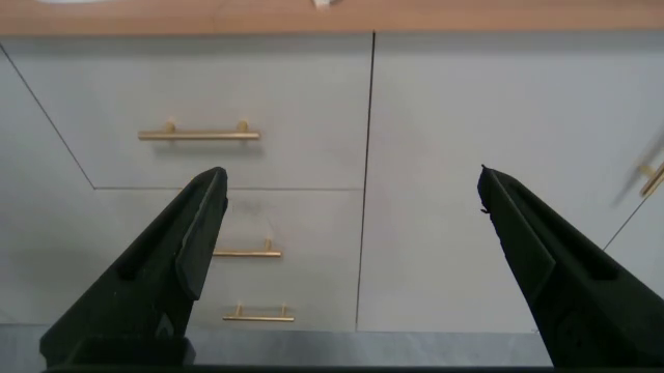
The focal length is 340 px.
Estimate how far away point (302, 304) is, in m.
0.674
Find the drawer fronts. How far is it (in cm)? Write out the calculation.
Location: (197, 114)
Edges: (50, 116), (364, 111)
Size in the image = √((364 − 50)² + (116 − 111)²) = 314 px
Physical size ≈ 37.6 cm
Distance = focal length × physical size ÷ size in the image = 340 × 37.6 ÷ 314 = 40.7 cm
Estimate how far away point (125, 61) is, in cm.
35.4
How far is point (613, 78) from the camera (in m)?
0.341
